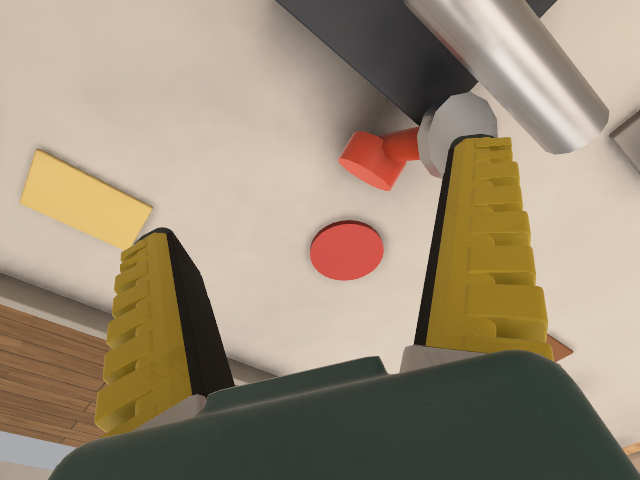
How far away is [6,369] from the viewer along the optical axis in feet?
6.178

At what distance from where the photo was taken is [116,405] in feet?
0.240

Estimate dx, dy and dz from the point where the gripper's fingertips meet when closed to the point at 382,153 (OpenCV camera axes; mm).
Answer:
(44, -47, 94)

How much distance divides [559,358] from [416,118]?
41.7cm

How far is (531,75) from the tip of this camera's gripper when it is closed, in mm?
106

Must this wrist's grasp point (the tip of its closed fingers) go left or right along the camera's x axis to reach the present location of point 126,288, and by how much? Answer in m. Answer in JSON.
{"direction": "left", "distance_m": 0.058}

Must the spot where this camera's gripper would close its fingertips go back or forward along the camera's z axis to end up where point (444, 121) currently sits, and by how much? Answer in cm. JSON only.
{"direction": "forward", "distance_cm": 3.3}

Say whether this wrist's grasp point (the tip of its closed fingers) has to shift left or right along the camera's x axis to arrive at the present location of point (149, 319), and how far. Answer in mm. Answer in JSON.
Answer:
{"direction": "left", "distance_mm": 42}

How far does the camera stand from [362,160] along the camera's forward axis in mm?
235

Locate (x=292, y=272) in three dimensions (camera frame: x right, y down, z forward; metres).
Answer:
(-0.028, 0.033, 0.356)

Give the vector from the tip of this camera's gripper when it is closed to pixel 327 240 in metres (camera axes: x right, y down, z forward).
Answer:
(0.010, 0.010, 0.185)

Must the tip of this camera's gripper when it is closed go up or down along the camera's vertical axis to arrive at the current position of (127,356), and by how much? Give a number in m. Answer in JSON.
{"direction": "down", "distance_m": 0.037}

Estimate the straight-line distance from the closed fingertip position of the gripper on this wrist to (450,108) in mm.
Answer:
92

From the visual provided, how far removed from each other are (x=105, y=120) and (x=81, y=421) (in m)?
2.712

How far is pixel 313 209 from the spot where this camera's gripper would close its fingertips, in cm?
17.2

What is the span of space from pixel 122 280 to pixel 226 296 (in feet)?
0.879

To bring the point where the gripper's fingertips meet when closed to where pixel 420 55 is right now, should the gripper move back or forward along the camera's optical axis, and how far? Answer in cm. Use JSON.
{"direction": "forward", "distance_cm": 5.5}

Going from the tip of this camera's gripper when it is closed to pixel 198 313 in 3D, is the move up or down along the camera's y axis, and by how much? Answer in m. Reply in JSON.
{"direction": "down", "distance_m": 0.032}

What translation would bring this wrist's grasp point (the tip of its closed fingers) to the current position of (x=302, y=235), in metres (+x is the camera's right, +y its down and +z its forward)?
(-0.013, 0.005, 0.188)

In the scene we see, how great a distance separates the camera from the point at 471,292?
0.225ft
